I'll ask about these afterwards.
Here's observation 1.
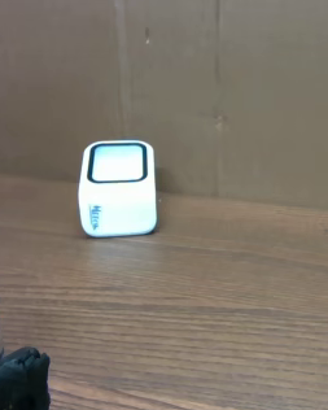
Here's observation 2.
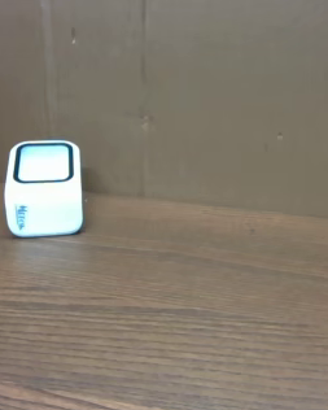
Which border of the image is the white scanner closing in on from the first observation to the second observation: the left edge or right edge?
Left edge.

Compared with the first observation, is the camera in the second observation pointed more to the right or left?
Right.

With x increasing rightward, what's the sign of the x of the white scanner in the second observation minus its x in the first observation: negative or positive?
Negative.

